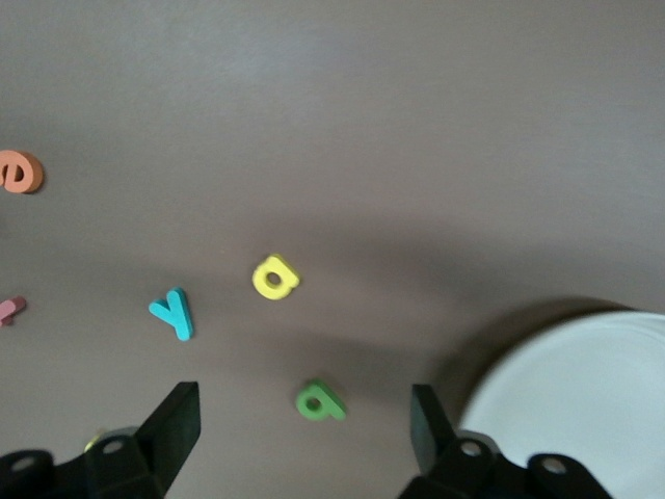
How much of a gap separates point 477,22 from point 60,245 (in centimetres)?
29.0

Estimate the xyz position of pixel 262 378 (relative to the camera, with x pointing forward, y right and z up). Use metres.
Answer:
(0.282, -0.051, -0.090)

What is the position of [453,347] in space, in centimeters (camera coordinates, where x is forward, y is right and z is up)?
(27.4, 8.1, -6.6)

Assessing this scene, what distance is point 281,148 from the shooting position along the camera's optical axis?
24.4 centimetres

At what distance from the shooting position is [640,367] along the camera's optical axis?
0.270 m

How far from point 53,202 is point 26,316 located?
8.5cm

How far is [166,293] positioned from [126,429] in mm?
115

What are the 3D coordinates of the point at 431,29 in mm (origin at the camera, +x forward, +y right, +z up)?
(227, 55, 126)

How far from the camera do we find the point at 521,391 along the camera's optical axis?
27.5 cm

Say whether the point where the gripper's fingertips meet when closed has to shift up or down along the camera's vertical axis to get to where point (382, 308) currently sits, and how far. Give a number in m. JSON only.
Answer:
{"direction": "up", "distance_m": 0.022}

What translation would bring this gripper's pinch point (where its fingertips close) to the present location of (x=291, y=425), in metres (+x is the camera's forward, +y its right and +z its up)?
(0.127, -0.021, -0.067)

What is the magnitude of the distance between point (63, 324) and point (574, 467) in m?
0.302

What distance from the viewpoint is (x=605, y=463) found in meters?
0.289

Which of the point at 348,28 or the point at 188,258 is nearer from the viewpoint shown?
the point at 348,28

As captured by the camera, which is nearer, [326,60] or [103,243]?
[326,60]

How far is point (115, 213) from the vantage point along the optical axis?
10.02 inches

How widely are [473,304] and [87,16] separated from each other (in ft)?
0.951

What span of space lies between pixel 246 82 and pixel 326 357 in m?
0.183

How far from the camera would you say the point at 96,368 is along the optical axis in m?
0.282

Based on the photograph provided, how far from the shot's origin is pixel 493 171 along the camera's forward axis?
24.5 cm

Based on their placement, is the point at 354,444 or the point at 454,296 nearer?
the point at 454,296

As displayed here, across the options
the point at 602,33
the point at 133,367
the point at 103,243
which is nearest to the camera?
the point at 602,33

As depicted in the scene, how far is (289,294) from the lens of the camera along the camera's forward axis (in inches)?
10.50

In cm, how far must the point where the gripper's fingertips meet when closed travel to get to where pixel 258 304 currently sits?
11.5

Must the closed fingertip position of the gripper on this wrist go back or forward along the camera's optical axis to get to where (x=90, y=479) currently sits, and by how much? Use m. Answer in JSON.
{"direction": "back", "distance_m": 0.069}

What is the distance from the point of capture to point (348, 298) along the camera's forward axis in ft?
0.875

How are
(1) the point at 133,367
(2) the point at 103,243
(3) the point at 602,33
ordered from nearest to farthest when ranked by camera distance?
(3) the point at 602,33
(2) the point at 103,243
(1) the point at 133,367
